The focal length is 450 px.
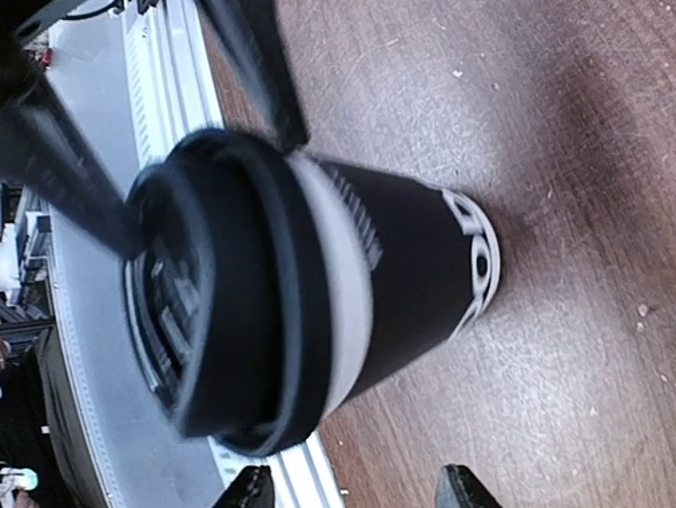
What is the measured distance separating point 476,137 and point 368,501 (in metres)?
0.198

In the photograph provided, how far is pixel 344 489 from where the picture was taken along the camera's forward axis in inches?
9.41

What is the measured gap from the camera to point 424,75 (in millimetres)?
190

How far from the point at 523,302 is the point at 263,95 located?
0.126 meters

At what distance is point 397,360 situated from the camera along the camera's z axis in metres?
0.121

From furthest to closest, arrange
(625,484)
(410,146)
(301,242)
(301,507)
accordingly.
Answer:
(301,507) > (410,146) > (625,484) > (301,242)

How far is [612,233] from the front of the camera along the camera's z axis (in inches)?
5.61

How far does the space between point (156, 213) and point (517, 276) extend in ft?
0.436

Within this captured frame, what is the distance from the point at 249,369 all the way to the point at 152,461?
42.2 centimetres

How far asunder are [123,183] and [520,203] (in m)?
0.378

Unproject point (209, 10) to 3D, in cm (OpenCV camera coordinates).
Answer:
(-3.5, -6.6, 10.8)

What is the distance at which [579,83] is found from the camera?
0.477ft

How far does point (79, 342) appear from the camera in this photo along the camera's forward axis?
0.567m

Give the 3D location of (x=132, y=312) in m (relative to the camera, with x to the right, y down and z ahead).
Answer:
(-0.057, 0.016, 0.116)

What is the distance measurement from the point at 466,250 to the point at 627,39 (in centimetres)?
10.1

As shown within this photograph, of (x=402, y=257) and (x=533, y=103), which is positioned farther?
(x=533, y=103)

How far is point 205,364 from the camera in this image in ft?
0.275

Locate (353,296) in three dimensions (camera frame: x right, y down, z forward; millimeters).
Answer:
(3, 9, 98)

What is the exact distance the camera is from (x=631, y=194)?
13.7cm

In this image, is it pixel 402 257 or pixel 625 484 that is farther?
pixel 625 484

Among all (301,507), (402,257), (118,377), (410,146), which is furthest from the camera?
(118,377)

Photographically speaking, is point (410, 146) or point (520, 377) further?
point (410, 146)

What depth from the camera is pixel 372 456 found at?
0.736 feet
